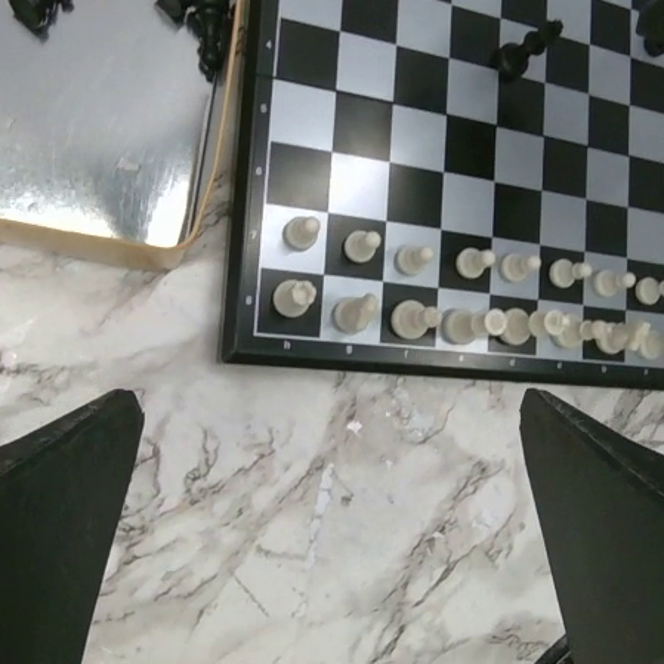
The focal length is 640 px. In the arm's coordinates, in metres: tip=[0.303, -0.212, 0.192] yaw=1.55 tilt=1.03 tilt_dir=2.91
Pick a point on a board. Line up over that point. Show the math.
Board: pixel (425, 153)
Spot straight below the gripper: (221, 403)
Offset right in the image ≈ 0.100 m
Offset up in the image ≈ 0.133 m
Image right, in the arm's axes = (cos(yaw), sin(yaw)) = (cos(1.55), sin(1.55)) = (0.021, 1.000)
Image up, in the arm's axes = (-sin(yaw), cos(yaw)) = (-1.000, 0.021)
Move = offset right · image right + offset up · image up = 0.100 · (0.021, 1.000) + 0.133 · (-1.000, 0.021) = (-0.131, 0.103) m
Goal = tip + move = (0.303, -0.212) + (-0.131, 0.103) = (0.172, -0.109) m
Distance to move = √((-0.131)² + 0.103²) = 0.167 m
Lined up to begin with (within 0.02 m)? 0.167 ≥ 0.02, so no
